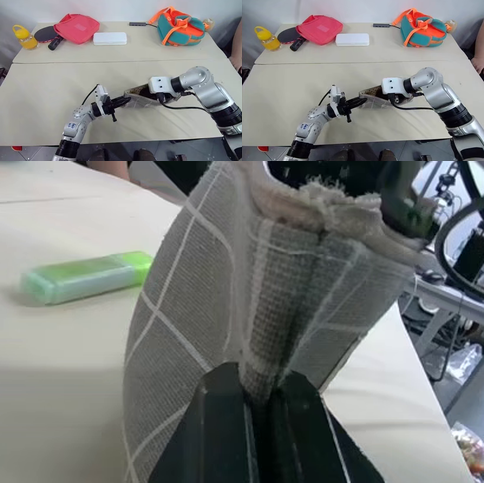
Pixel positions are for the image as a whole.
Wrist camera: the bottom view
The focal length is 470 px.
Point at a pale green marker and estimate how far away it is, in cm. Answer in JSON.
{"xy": [86, 276], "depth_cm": 27.6}
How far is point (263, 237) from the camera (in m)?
0.071
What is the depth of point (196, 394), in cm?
7.4
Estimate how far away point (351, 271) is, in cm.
7.2
